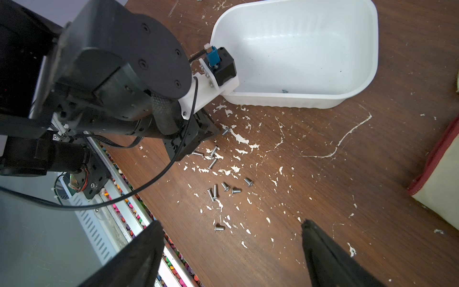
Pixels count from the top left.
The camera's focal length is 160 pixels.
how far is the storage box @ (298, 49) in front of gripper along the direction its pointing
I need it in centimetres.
28.0 cm along the approach axis.
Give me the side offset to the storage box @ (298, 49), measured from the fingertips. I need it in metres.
My estimate is 0.125 m to the right.
